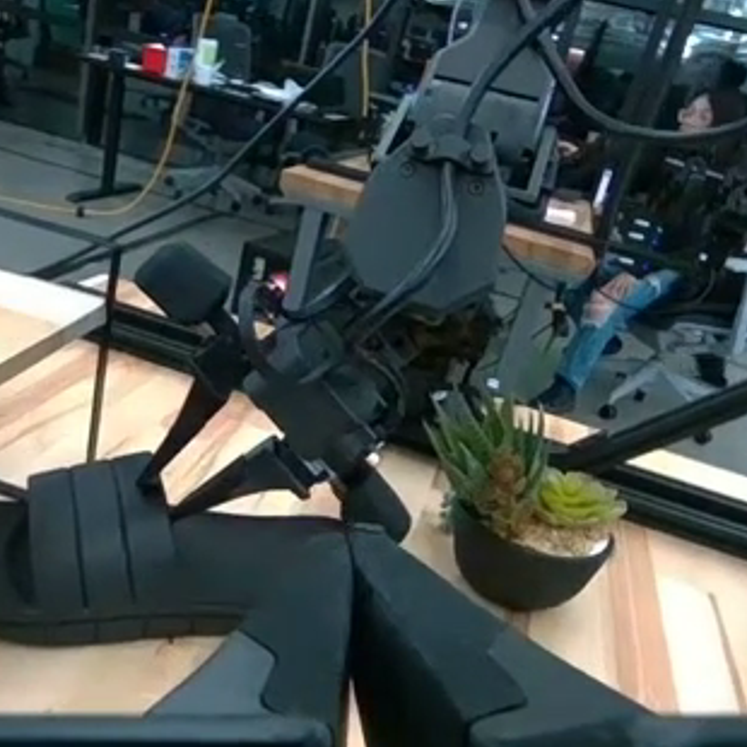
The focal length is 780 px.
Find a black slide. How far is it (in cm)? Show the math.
Pixel: (71, 567)
Edge pixels: (121, 460), (134, 640)
Size in pixels = √((134 - 121)² + (640 - 460)²) = 180 px
Physical size ≈ 10.2 cm
Distance from the camera = focal length · physical size / size in pixels = 780 · 10.2 / 180 = 44.2 cm
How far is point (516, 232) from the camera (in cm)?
188.8
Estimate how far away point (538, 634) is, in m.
0.50
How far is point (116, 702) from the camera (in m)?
0.38
